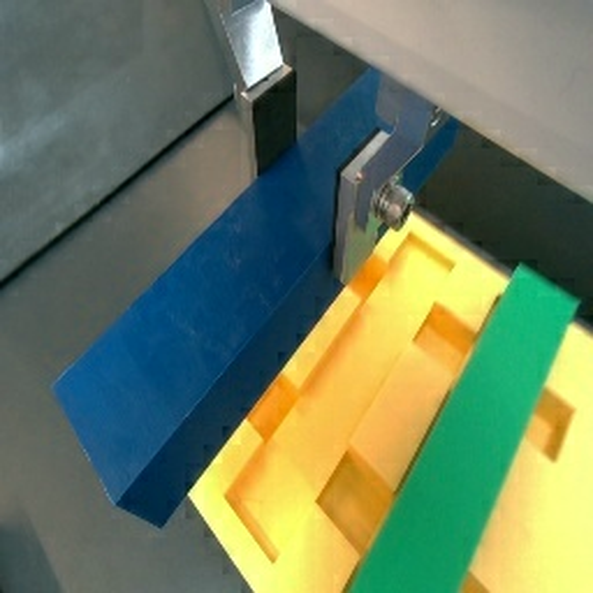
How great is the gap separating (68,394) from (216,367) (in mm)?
46

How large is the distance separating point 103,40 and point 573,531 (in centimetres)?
51.4

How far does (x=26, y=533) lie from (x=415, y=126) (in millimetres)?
312

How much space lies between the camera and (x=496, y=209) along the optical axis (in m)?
0.32

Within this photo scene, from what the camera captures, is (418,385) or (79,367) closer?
(79,367)

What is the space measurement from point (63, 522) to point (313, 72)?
0.44 meters

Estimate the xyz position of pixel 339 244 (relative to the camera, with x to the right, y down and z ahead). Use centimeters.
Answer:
(1.7, -1.4, 12.7)

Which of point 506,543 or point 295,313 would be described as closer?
point 295,313

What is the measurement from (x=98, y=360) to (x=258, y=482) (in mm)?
130

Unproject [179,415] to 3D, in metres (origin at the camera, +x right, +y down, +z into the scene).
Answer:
(-0.033, 0.027, 0.107)

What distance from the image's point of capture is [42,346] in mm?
320

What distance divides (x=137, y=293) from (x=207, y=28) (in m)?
0.28

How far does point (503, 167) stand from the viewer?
0.975 ft

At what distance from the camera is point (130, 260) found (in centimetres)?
35.9

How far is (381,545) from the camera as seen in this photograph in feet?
0.55

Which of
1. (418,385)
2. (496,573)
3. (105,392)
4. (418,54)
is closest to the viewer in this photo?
(418,54)

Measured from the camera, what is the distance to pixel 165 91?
0.43m

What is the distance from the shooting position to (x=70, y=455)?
10.85 inches

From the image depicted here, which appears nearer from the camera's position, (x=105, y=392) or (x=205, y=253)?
(x=105, y=392)

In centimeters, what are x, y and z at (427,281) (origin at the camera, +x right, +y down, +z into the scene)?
(10.5, -0.8, 27.7)

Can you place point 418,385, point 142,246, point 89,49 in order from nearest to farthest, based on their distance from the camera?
1. point 418,385
2. point 142,246
3. point 89,49

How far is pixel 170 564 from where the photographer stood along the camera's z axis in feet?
0.79

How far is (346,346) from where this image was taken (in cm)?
25.4
